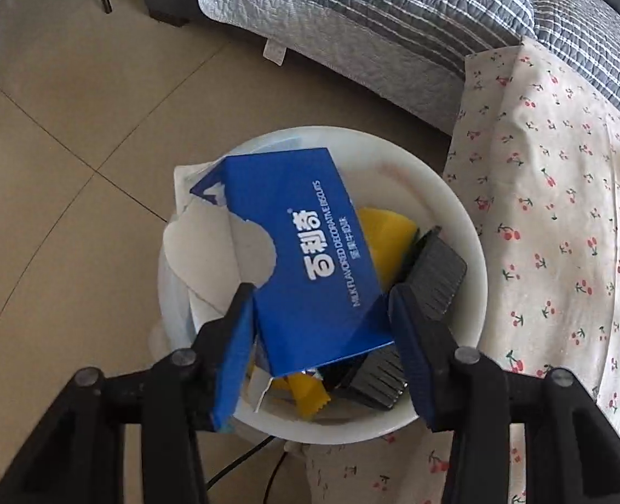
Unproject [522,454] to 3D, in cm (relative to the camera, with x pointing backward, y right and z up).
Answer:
(-14.2, 12.0, -12.5)

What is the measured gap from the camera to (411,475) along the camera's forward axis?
0.520ft

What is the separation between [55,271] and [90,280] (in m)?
0.07

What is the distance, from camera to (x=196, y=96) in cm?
56.1

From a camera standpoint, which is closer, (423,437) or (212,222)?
(212,222)

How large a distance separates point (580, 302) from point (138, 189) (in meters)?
0.58

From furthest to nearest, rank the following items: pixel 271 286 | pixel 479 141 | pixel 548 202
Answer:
1. pixel 479 141
2. pixel 548 202
3. pixel 271 286

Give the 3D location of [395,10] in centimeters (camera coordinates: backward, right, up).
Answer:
(-36.0, 11.5, 32.3)

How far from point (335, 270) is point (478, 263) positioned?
0.358ft

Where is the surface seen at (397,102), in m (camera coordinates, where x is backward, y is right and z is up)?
(-0.503, 0.144, 0.243)

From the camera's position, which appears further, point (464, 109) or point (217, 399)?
point (464, 109)

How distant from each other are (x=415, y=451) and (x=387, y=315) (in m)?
0.12

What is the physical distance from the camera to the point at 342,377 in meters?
0.16

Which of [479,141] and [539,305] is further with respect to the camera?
[479,141]

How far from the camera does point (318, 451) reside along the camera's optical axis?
27.0 cm

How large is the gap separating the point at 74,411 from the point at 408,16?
1.637 feet

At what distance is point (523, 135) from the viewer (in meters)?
0.23

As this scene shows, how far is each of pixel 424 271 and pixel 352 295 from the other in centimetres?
7.5

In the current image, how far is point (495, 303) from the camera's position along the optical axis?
175 millimetres

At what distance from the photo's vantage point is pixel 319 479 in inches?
9.36

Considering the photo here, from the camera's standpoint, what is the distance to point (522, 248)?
190mm

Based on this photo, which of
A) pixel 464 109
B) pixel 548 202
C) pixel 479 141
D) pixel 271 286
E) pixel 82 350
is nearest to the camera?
pixel 271 286

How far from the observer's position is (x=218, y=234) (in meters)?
0.12
